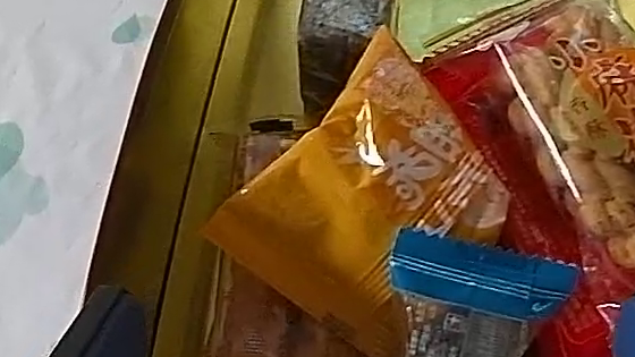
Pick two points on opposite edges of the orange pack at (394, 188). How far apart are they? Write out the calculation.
True size ≈ 5.8 cm
Opposite edges: (292, 303), (456, 120)
Apparent size = √((456 - 292)² + (303 - 120)²) = 246 px
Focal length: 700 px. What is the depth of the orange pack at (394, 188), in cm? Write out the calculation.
Distance from the camera = focal length × true size / apparent size = 700 × 5.8 / 246 = 16.5 cm
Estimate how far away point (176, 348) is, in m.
0.170
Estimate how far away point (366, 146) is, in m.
0.159
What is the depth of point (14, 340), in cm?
18.0
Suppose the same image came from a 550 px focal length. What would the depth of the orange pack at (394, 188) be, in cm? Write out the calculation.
Distance from the camera = focal length × true size / apparent size = 550 × 5.8 / 246 = 13.0 cm
